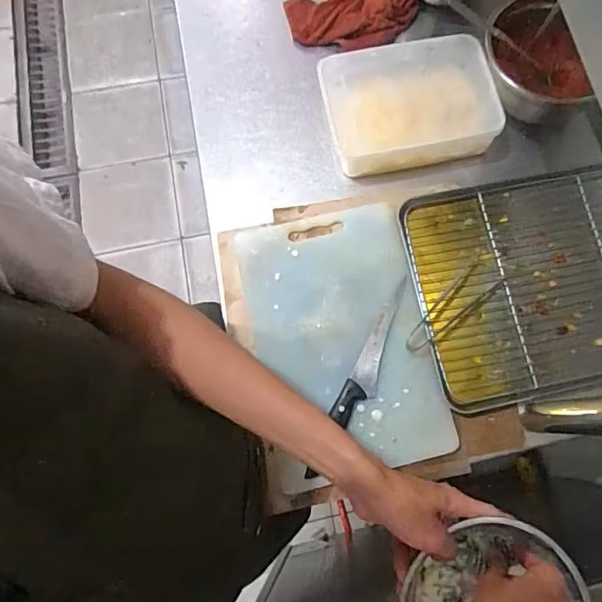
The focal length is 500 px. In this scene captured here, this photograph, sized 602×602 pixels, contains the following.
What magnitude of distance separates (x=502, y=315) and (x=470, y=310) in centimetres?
4.4

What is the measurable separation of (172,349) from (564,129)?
2.065 ft

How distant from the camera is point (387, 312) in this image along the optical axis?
2.172 feet

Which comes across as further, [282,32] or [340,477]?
[282,32]

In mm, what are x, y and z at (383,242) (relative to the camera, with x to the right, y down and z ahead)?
(120, -82, 686)

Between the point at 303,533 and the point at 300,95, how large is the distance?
3.298ft

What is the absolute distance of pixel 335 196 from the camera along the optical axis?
2.370 ft

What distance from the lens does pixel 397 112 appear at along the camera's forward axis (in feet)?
2.31

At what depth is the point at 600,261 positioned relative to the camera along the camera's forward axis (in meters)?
0.65

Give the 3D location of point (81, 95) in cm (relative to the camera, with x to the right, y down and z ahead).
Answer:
(-76.0, -73.5, 189.6)

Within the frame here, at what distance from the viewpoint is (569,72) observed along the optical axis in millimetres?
666

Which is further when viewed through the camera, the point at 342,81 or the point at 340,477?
the point at 342,81

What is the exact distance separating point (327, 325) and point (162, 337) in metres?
0.29

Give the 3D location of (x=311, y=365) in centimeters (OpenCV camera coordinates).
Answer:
(2.0, 8.5, 66.6)

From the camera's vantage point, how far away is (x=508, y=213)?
2.225ft

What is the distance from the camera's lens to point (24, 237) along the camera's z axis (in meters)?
0.34

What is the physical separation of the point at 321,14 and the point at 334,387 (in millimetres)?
594

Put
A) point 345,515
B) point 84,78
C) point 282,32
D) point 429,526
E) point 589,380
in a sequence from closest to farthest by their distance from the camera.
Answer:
point 429,526
point 589,380
point 282,32
point 345,515
point 84,78

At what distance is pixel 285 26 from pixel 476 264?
0.49 meters

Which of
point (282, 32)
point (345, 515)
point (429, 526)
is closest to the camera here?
point (429, 526)

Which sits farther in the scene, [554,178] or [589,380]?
[554,178]

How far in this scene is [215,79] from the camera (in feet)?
2.60

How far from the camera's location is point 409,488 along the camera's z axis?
0.43m
